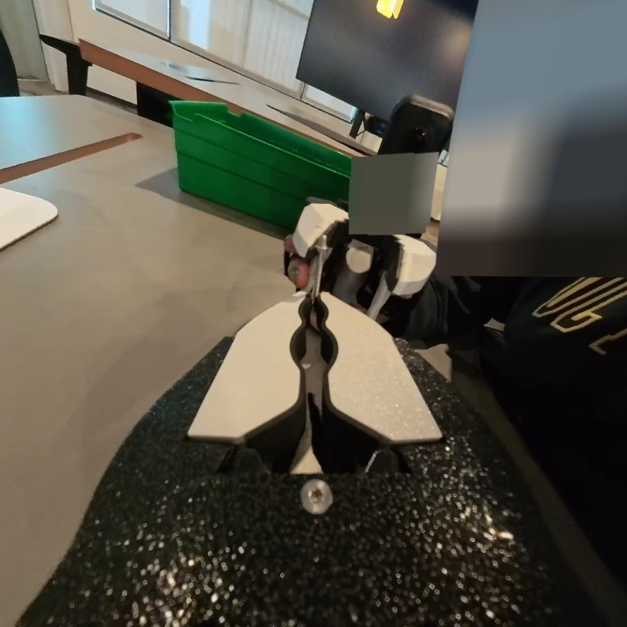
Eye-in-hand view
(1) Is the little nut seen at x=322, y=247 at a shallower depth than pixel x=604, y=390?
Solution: Yes.
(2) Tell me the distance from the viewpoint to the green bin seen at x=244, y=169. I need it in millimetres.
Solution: Close to 351 mm.
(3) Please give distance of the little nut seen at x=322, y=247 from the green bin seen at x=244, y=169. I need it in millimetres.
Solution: It comes to 300 mm.
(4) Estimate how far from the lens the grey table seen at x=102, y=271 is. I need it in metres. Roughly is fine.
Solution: Estimated at 0.22 m.
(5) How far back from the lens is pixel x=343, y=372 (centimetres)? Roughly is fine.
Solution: I'd estimate 8 cm.
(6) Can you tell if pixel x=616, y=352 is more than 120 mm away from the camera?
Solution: Yes.
